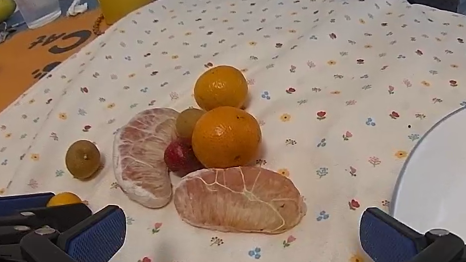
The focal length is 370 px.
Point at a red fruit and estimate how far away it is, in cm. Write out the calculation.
Position in the image: (180, 157)
Opposite edges: (166, 165), (193, 151)
Apparent size = √((193 − 166)² + (165 − 151)²) = 30 px
Actual size ≈ 2.0 cm
Depth = focal length × actual size ÷ apparent size = 370 × 2.0 ÷ 30 = 24.7 cm
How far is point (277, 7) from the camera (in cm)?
42.8
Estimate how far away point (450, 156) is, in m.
0.18
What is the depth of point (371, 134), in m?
0.24
